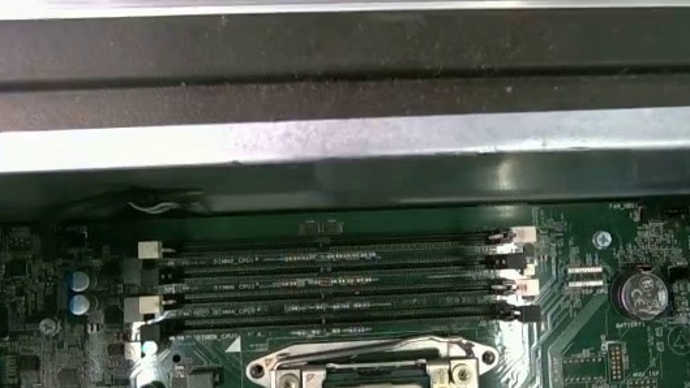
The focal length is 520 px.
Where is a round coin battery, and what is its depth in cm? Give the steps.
Pixel: (639, 296)
Edges: (612, 295), (669, 295)
Apparent size = 669 - 612 = 57 px
Physical size ~ 2.4 cm
Distance = focal length * physical size / apparent size = 520 * 2.4 / 57 = 21.9 cm
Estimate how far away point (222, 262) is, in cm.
20.7
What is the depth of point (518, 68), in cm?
6.5
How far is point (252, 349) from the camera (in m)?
0.208
